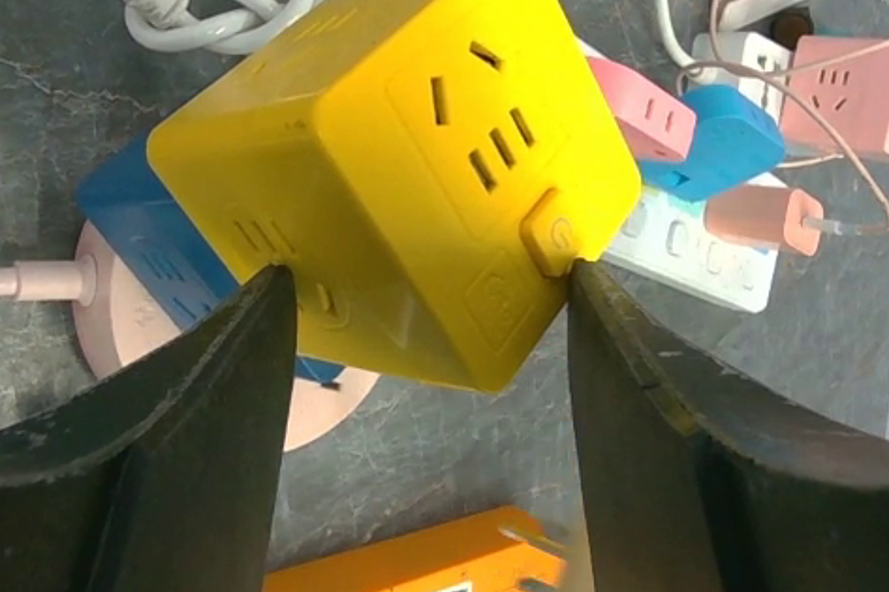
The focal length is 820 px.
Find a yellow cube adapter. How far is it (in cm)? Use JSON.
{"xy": [397, 160], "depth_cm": 12.0}
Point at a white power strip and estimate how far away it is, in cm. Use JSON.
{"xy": [664, 247], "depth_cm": 39.0}
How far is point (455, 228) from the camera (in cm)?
12.7
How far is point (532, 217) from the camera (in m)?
0.136
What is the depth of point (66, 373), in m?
0.234
